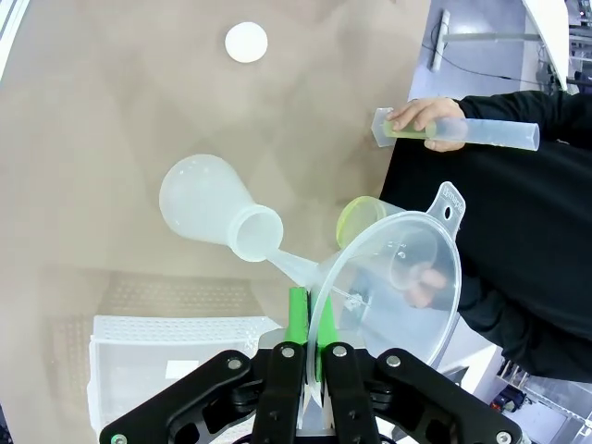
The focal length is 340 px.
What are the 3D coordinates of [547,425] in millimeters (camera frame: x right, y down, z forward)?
(4265, 3404, 3818)

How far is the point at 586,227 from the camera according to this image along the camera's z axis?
37.6cm

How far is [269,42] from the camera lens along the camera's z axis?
1.288 feet

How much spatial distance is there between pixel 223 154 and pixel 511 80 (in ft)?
10.499

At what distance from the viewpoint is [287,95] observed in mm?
431

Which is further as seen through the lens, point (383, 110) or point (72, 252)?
point (383, 110)

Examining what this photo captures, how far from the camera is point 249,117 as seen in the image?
41.0cm

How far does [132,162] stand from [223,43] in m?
0.180

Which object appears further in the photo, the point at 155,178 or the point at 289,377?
the point at 155,178

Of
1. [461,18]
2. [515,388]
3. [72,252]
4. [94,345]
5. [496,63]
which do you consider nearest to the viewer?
[94,345]

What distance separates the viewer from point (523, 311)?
1.615ft

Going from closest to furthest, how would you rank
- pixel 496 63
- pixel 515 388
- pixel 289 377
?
pixel 289 377, pixel 496 63, pixel 515 388

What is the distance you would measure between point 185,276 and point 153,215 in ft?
0.310

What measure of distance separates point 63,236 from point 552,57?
1.698 m

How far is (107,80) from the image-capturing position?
0.302 metres

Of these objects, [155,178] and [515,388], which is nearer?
[155,178]

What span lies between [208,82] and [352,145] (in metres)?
0.249

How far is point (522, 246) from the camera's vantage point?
1.498ft

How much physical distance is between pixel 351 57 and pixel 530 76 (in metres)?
3.656

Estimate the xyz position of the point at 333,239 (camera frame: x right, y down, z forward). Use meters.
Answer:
(0.058, 0.020, 0.549)

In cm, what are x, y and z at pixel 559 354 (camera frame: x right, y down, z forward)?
(45.0, 22.0, 42.1)

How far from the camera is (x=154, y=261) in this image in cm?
39.3

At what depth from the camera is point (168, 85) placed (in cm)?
34.3
